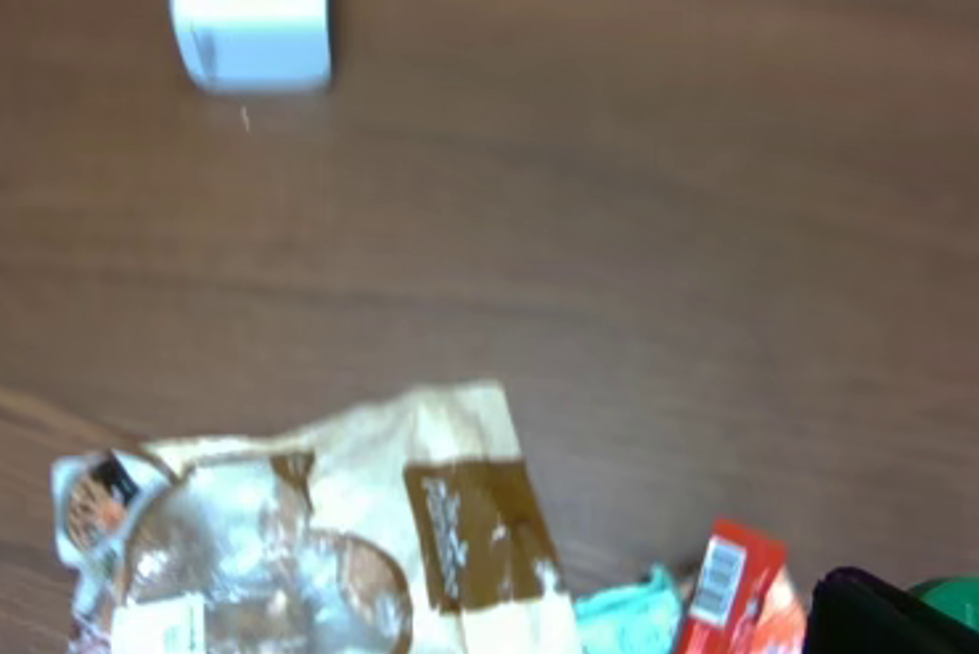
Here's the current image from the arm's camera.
Distance from the fingertips to the packet at x=316, y=565: thirty-one centimetres.
